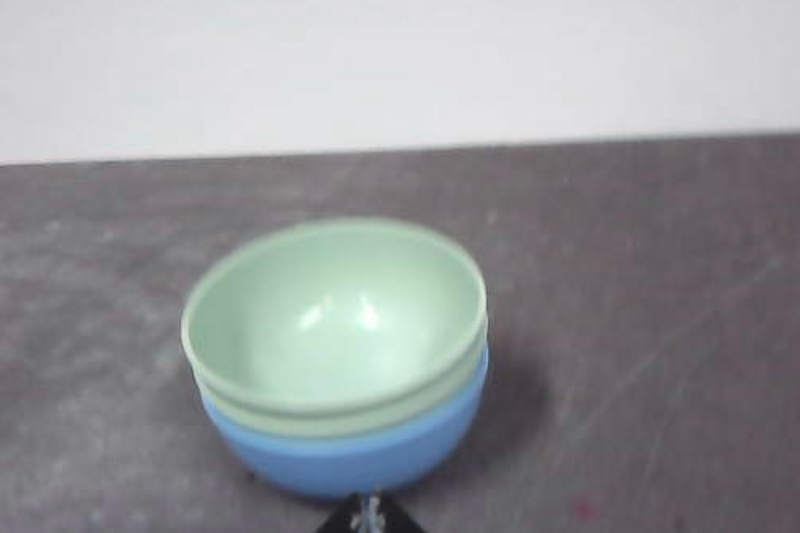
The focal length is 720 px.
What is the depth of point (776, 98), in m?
0.67
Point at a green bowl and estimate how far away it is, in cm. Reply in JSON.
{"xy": [330, 319], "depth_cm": 38.9}
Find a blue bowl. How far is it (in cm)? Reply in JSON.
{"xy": [386, 458], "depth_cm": 29.4}
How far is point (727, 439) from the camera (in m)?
0.34
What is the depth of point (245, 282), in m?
0.35
